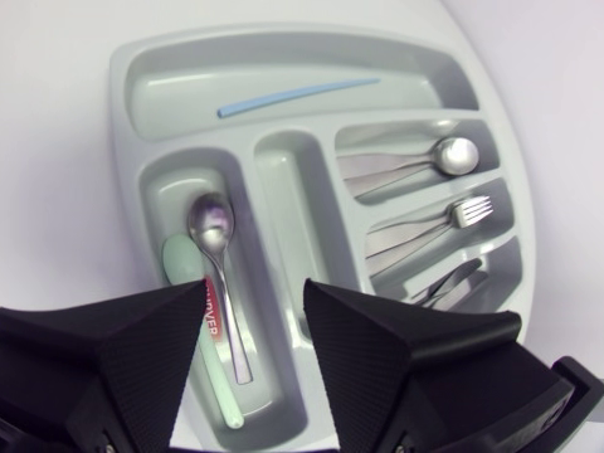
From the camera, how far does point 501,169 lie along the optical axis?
249 millimetres

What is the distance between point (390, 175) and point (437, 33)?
0.344m

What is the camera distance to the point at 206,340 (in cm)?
16.0

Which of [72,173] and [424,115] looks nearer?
[72,173]

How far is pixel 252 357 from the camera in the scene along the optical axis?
0.562 ft

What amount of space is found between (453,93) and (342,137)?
7.77 inches

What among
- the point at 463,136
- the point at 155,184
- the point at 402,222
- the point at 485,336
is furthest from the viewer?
the point at 463,136

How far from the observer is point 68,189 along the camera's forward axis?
138 mm

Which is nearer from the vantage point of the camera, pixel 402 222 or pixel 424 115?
pixel 424 115

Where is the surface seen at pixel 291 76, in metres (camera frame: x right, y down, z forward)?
(-0.006, -0.126, 0.217)

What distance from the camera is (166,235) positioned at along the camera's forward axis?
0.520 feet

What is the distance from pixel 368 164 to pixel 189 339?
18.8 centimetres

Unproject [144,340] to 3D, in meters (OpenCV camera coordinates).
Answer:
(-0.040, 0.031, 0.062)

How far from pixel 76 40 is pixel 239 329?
0.264 m

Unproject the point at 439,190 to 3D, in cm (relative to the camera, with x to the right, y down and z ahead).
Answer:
(12.7, -3.1, 23.9)

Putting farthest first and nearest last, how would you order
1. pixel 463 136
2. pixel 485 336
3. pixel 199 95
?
pixel 463 136
pixel 199 95
pixel 485 336

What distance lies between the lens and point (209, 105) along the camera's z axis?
184mm

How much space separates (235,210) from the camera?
6.39 inches

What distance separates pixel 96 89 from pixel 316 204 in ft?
0.590

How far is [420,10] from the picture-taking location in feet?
1.192

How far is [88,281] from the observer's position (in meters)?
0.139

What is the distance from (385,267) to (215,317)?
0.450ft

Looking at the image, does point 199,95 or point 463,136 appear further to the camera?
point 463,136
